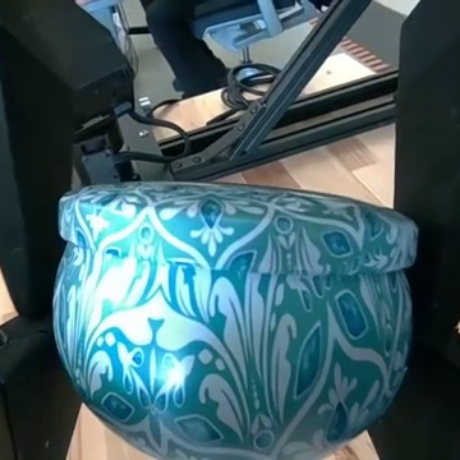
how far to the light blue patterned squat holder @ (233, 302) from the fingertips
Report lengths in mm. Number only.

52

